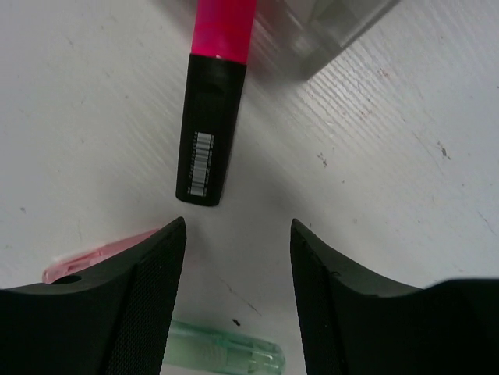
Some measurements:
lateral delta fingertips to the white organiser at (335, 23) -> 47mm to the right
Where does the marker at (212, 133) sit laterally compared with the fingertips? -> 12mm to the left
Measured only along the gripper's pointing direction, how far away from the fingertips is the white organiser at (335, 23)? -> roughly 72mm
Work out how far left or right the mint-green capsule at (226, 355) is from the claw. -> 8mm to the left
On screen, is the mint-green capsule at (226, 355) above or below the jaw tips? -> below
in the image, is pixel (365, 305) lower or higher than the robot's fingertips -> lower
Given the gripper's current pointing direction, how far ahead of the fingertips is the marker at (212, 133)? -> roughly 34mm
